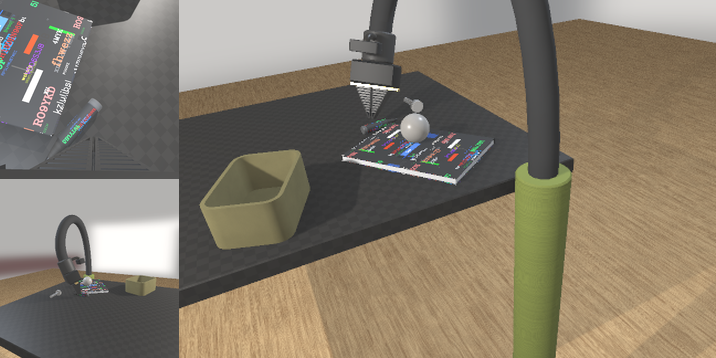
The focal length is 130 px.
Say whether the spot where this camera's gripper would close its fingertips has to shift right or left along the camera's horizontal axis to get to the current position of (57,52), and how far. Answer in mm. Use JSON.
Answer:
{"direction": "left", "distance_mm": 47}

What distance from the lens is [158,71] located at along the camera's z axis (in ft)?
0.62

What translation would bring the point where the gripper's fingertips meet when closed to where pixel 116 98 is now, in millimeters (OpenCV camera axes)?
(33, -48, 36)

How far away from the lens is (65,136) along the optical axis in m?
0.14

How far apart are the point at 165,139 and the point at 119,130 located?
0.208 feet

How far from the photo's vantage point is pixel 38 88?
6.08 inches

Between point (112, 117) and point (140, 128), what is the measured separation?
0.04 meters

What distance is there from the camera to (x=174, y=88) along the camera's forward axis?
185mm

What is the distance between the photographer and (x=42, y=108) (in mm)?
149

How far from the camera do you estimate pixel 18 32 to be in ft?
0.57

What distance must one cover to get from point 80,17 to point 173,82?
174 millimetres

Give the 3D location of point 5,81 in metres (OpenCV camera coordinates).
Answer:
(-0.098, -0.009, 0.153)

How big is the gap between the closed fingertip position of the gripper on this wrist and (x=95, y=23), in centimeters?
18.0

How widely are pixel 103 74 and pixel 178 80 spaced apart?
0.12 meters

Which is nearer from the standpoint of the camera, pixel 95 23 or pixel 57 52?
pixel 57 52

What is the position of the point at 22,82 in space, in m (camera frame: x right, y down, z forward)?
(-0.079, -0.008, 0.155)

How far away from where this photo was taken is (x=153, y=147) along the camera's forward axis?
0.16 metres

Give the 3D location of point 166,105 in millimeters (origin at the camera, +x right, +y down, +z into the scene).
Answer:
(113, 24, 176)

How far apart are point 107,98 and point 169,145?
0.337 ft

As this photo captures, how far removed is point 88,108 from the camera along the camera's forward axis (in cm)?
14.8

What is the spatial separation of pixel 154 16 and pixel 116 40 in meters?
0.10

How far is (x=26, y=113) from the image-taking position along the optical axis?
0.478 feet
